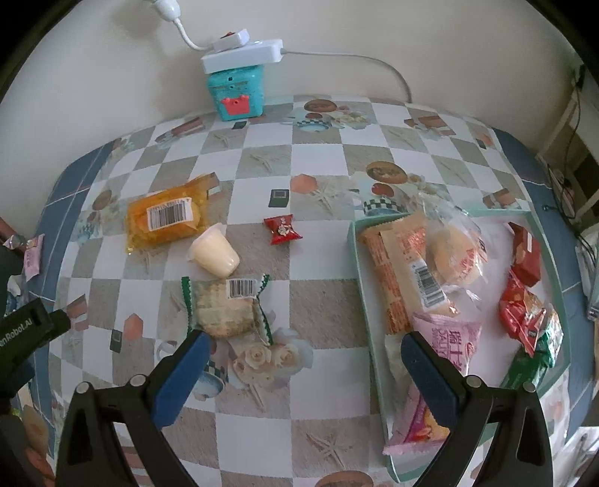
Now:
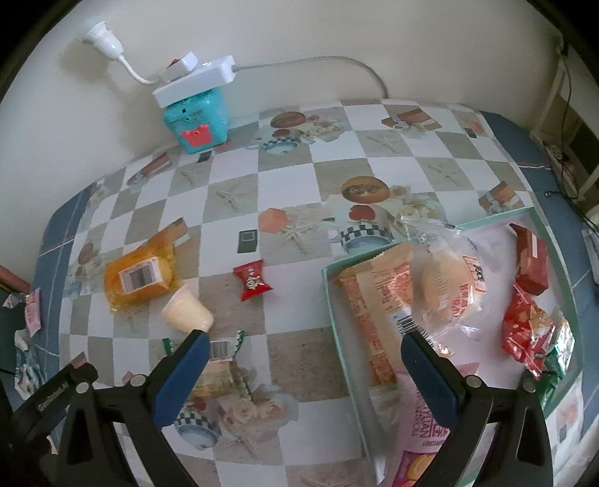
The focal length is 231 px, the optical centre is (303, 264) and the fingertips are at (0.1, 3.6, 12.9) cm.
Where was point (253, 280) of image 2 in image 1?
[285, 227]
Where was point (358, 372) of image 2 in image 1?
[375, 322]
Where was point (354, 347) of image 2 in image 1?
[373, 295]
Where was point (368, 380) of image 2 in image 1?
[384, 328]
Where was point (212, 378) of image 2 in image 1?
[231, 315]
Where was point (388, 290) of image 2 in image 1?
[408, 243]
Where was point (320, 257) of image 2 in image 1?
[345, 219]
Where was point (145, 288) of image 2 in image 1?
[172, 226]
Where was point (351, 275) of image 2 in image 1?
[375, 232]
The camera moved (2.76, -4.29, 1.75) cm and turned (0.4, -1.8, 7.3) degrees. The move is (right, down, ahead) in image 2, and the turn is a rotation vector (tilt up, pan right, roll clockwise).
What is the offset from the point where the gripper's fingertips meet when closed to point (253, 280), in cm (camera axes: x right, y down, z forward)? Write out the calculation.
In image 1: (285, 227)
Lens distortion: small
Without the rotation = (285, 227) rotated by (-0.4, 1.8, -7.3) degrees = (288, 231)
Parallax in y = 231 - 280 = -49 px
Pixels from centre = 231 - 264 = -33 px
Depth = (focal length × move down - pixels from centre × move ahead) / parallax = (231 × (-4.29) - (-33) × 1.75) / (-49) = (-990.99 - (-57.75)) / (-49) = -933.24 / (-49) = 19.0 cm
Right of the camera = (x - centre x) × depth / focal length = (253 - 303) × 19.0 / 231 = -4.1 cm
Down from the camera = (y - centre y) × depth / focal length = (280 - 264) × 19.0 / 231 = 1.3 cm
Offset = (right, down, depth) - fingertips = (-4.1, 1.3, 19.0) - (0.1, 3.6, 12.9) = (-4.2, -2.3, 6.1) cm
Between the fingers? no
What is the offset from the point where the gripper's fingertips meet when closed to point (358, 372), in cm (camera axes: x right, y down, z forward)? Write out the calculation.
In image 1: (375, 322)
Lens distortion: too large to triangulate
Depth by eye ≈ 16.1 cm
Right of the camera ≈ 4.3 cm
Down from the camera ≈ 8.4 cm
Offset = (right, down, depth) - fingertips = (4.3, 8.4, 16.1) - (0.1, 3.6, 12.9) = (4.2, 4.8, 3.2) cm
Between the fingers? no
